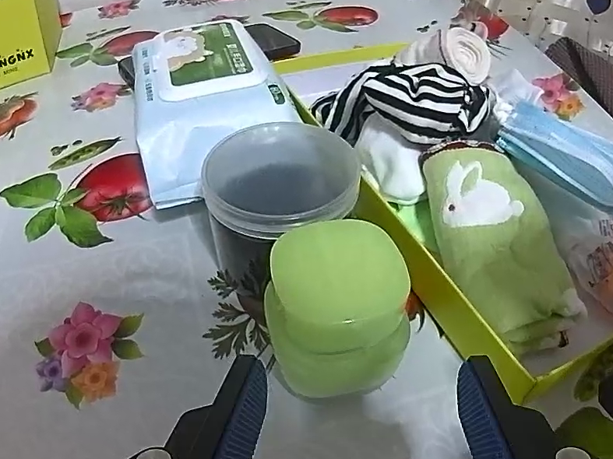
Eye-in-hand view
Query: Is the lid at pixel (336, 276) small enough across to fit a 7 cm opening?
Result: yes
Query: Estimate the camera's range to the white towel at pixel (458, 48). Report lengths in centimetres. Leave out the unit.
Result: 30.1
